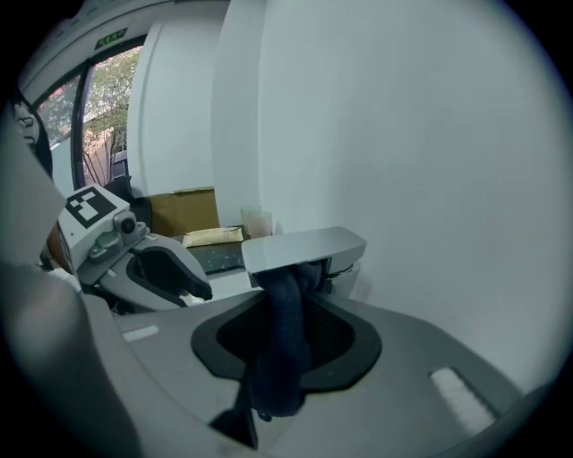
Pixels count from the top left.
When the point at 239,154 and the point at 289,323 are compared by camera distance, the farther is the point at 239,154.
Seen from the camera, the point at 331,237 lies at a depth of 11.1 cm.
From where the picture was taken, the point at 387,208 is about 12.3 cm away.
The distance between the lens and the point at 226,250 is 38.1 cm.
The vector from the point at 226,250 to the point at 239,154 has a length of 38.3 cm.
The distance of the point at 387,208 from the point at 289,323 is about 14.4 cm.
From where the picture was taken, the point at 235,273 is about 31.2 cm away.
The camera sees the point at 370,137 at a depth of 12.4 cm.
